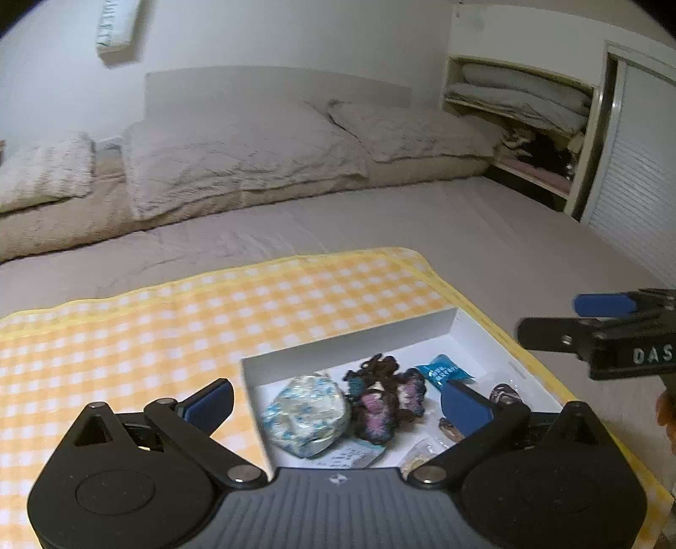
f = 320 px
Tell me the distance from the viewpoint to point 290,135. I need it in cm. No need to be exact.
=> 83
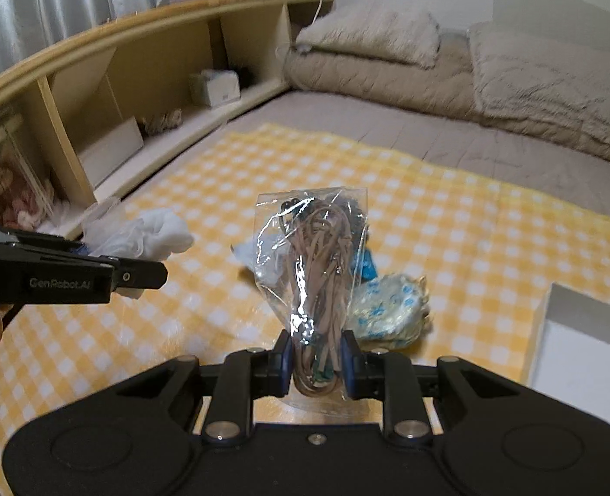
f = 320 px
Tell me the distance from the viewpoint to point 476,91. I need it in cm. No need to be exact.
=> 62
